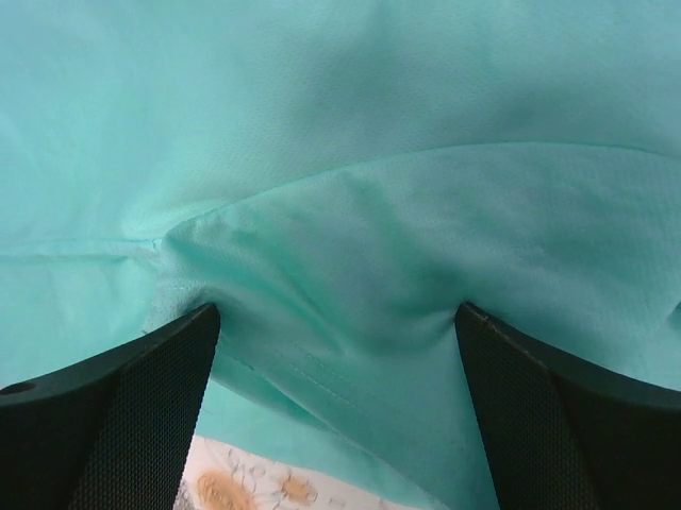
- the teal cloth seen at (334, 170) range from camera: 15 cm
